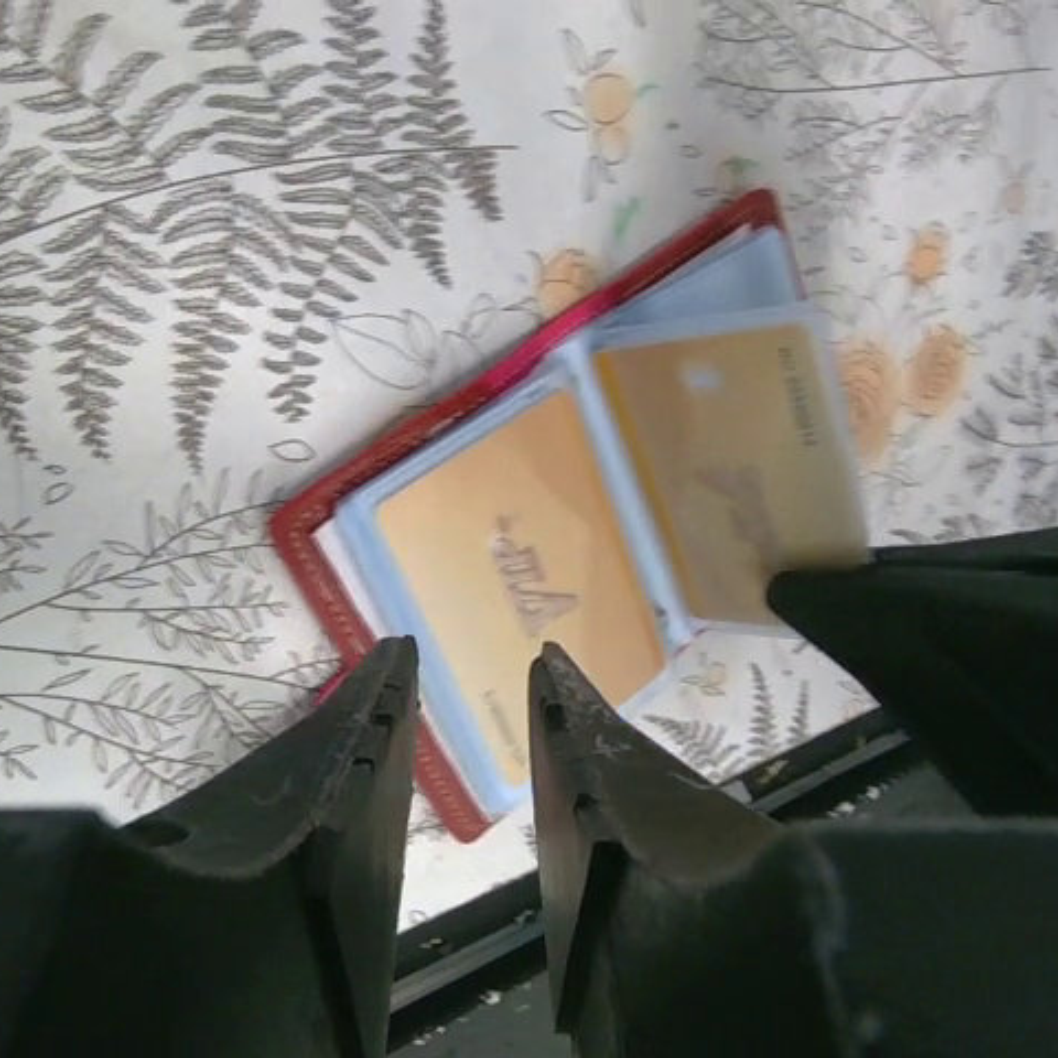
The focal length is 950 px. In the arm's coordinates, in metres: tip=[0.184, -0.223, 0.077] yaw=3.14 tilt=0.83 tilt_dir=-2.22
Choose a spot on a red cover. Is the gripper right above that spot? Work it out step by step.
Red cover: at (754, 214)
Spot straight below the gripper: (304, 564)
Gap right in the image: about 0.129 m
Gap up in the image: about 0.077 m
Image right, in the arm's axes = (cos(yaw), sin(yaw)) = (cos(3.14), sin(3.14)) = (-1.000, 0.002)
Image up, in the arm's axes = (-sin(yaw), cos(yaw)) = (-0.002, -1.000)
Move = gap right * image right + gap up * image up = 0.129 * (-1.000, 0.002) + 0.077 * (-0.002, -1.000) = (-0.129, -0.077) m
Goal = tip + move = (0.184, -0.223) + (-0.129, -0.077) = (0.055, -0.300) m
Distance to move = sqrt((-0.129)^2 + (-0.077)^2) = 0.150 m
Lined up (within 0.02 m)? 0.150 >= 0.02, so no
